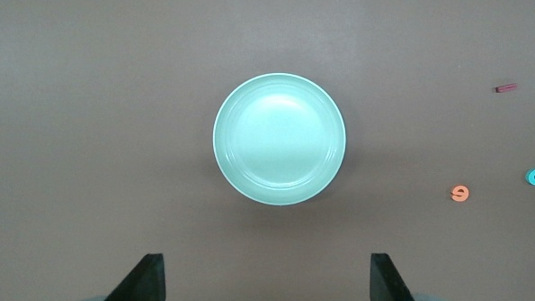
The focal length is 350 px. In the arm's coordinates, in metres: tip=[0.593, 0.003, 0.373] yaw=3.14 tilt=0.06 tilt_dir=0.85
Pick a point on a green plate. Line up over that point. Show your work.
Green plate: pixel (279, 127)
Going straight down, the gripper lands at: (293, 137)
Gap right in the image ≈ -0.021 m
Gap up in the image ≈ 0.016 m
Image right, in the arm's axes = (cos(yaw), sin(yaw)) = (cos(3.14), sin(3.14)) = (-1.000, 0.002)
Image up, in the arm's axes = (-sin(yaw), cos(yaw)) = (-0.002, -1.000)
Move = gap right * image right + gap up * image up = -0.021 * (-1.000, 0.002) + 0.016 * (-0.002, -1.000) = (0.021, -0.016) m
New position = tip + move = (0.593, 0.003) + (0.021, -0.016) = (0.614, -0.013) m
Length of the move = sqrt(0.021^2 + (-0.016)^2) = 0.026 m
Lined up before the move (within 0.02 m)? 0.026 >= 0.02, so no
